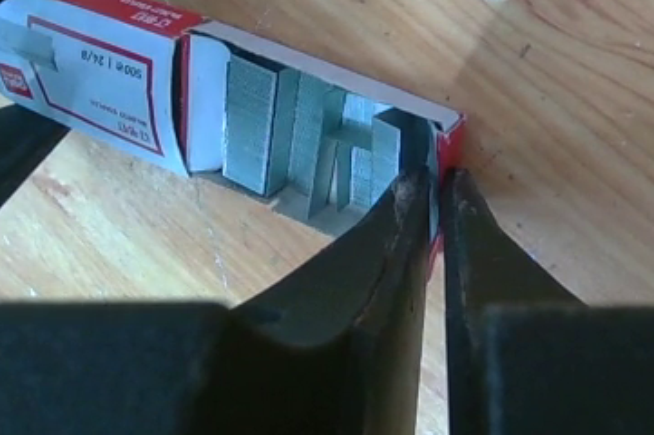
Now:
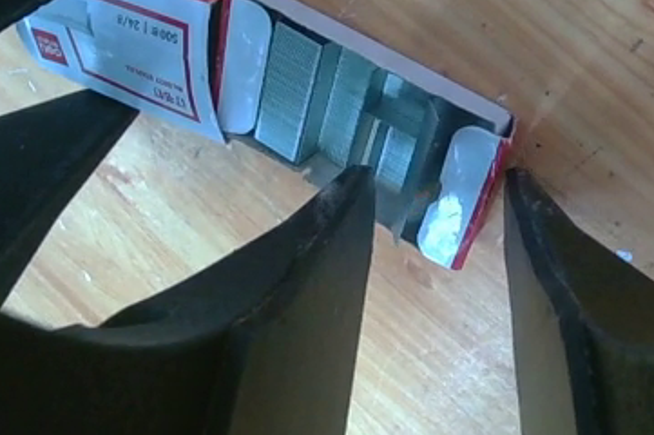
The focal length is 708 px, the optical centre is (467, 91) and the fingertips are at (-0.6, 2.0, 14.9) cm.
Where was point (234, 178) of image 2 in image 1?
[167, 189]
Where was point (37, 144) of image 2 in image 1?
out of view
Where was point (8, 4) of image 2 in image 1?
out of view
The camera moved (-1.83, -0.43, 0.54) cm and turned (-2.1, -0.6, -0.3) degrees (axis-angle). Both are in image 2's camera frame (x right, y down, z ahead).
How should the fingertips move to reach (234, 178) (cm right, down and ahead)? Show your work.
In image 1: (167, 189)
Lens distortion: small
With the camera's turn undone = (167, 189) rotated by (2.1, 0.6, 0.3) degrees = (177, 161)
Shift in x = 177 − 234 = -57 px
Pixels from centre = 177 − 467 = -290 px
Depth = (focal length × move right − pixels from centre × move ahead) / shift = (708 × (-1.83) − (-290) × 0.54) / (-57) = (-1295.64 − (-156.6)) / (-57) = -1139.04 / (-57) = 20.0 cm
Right of the camera = (x − centre x) × depth / focal length = (234 − 467) × 20.0 / 708 = -6.6 cm
Down from the camera = (y − centre y) × depth / focal length = (178 − 91) × 20.0 / 708 = 2.5 cm
Offset = (right, down, depth) − fingertips = (-6.6, 2.5, 20.0) − (-0.6, 2.0, 14.9) = (-6.0, 0.5, 5.1) cm
Would closing now pinch that exact spot? no
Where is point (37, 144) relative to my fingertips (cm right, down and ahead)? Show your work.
In image 1: out of view, so can't triangulate
Depth by eye ≈ 17.2 cm
Right of the camera ≈ -10.6 cm
Down from the camera ≈ 1.3 cm
Offset = (right, down, depth) − fingertips = (-10.6, 1.3, 17.2) − (-0.6, 2.0, 14.9) = (-10.0, -0.7, 2.3) cm
Would closing now pinch that exact spot? no
